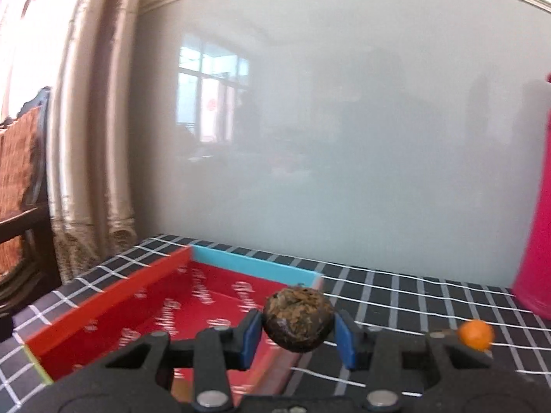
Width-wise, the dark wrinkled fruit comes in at 2.9cm.
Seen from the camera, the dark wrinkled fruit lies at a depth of 11.2cm.
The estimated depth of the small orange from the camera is 23.8cm.
